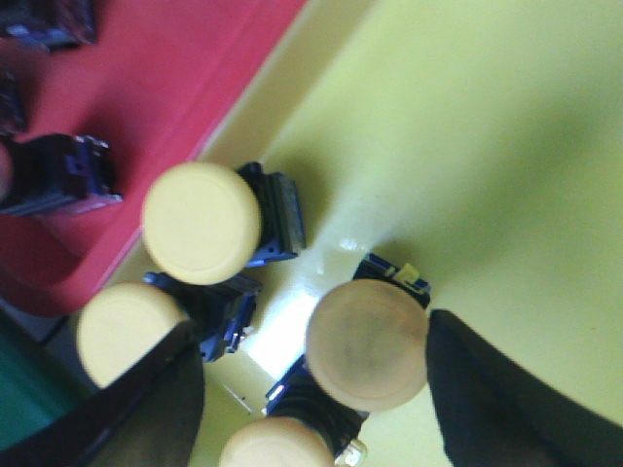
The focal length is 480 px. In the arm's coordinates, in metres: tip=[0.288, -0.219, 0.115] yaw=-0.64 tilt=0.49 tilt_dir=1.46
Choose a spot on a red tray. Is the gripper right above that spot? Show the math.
Red tray: at (147, 79)
Going straight down, the gripper lands at: (335, 337)
Gap right in the picture: about -0.104 m
Gap up in the picture: about 0.111 m
Picture right, in the arm's axes = (cos(yaw), sin(yaw)) = (cos(-0.64), sin(-0.64)) = (0.802, -0.597)
Picture up, in the arm's axes = (-sin(yaw), cos(yaw)) = (0.597, 0.802)
Move = gap right * picture right + gap up * picture up = -0.104 * (0.802, -0.597) + 0.111 * (0.597, 0.802) = (-0.017, 0.151) m
Target = tip + move = (0.288, -0.219) + (-0.017, 0.151) = (0.271, -0.068) m
Distance to move = sqrt((-0.017)^2 + 0.151^2) = 0.152 m
Lined up (within 0.02 m)? 0.152 >= 0.02, so no
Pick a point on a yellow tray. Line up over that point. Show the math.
Yellow tray: at (487, 146)
Going straight down, the gripper lands at: (335, 337)
Gap right in the picture: about 0.050 m
Gap up in the picture: about 0.066 m
Picture right, in the arm's axes = (cos(yaw), sin(yaw)) = (cos(-0.64), sin(-0.64)) = (0.802, -0.597)
Picture up, in the arm's axes = (-sin(yaw), cos(yaw)) = (0.597, 0.802)
Move = gap right * picture right + gap up * picture up = 0.050 * (0.802, -0.597) + 0.066 * (0.597, 0.802) = (0.080, 0.023) m
Target = tip + move = (0.288, -0.219) + (0.080, 0.023) = (0.368, -0.196) m
Distance to move = sqrt(0.080^2 + 0.023^2) = 0.083 m
Lined up before the move (within 0.02 m)? 0.083 >= 0.02, so no
